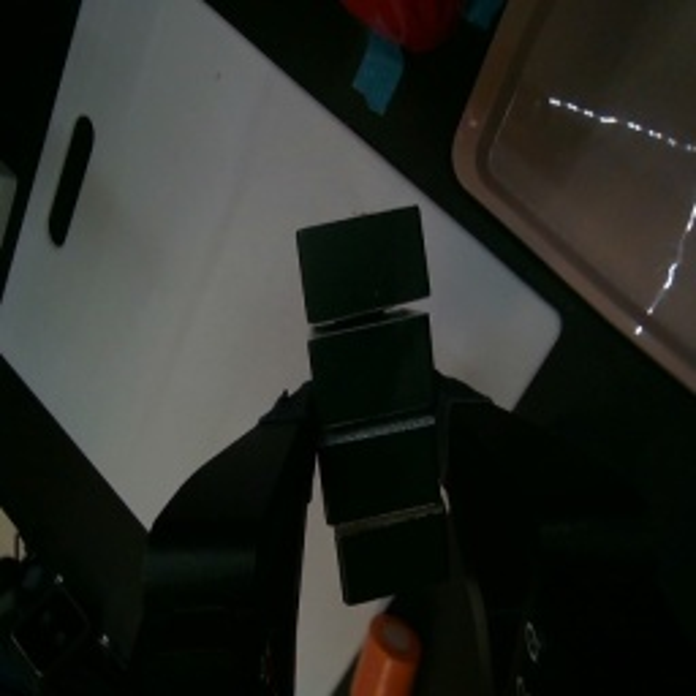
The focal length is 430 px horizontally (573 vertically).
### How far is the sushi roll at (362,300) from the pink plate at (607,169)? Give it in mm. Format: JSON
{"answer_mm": 177}

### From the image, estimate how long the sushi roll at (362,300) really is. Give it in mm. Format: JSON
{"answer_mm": 34}

